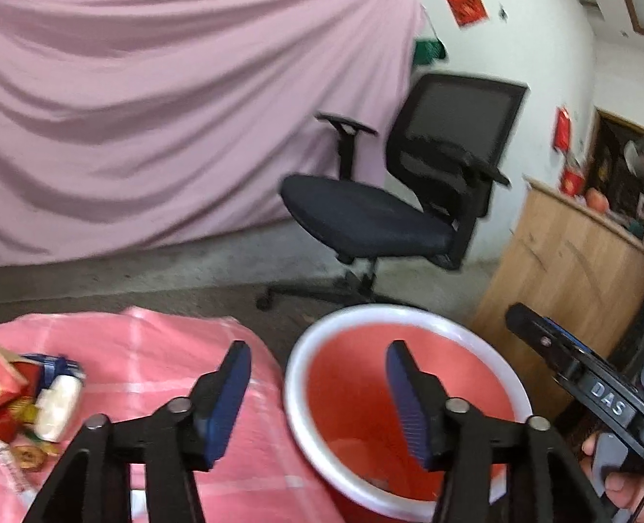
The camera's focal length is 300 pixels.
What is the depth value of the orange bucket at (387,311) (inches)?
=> It's about 15.3 inches away.
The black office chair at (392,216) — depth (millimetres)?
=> Estimated at 696 millimetres.
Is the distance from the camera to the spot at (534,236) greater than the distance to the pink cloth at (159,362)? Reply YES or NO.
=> YES
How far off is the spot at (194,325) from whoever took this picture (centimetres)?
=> 28.7 centimetres from the camera.
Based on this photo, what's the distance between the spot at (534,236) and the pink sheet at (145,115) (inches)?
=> They're about 43.2 inches apart.
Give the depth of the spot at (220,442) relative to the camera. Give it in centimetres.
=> I'd estimate 7.0 centimetres.
